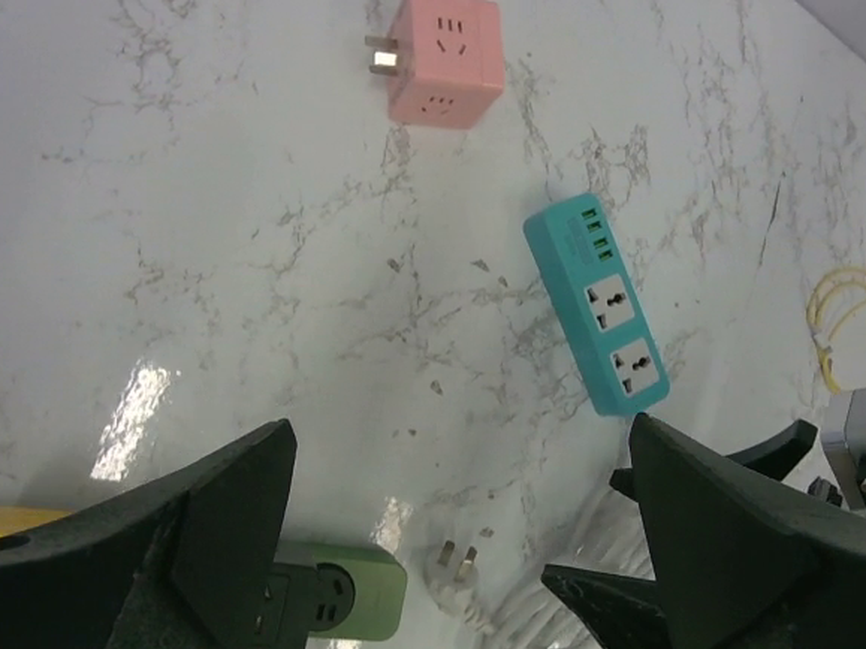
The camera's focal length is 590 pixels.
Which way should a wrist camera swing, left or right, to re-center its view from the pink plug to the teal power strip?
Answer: Right.
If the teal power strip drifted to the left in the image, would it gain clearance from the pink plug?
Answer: No.
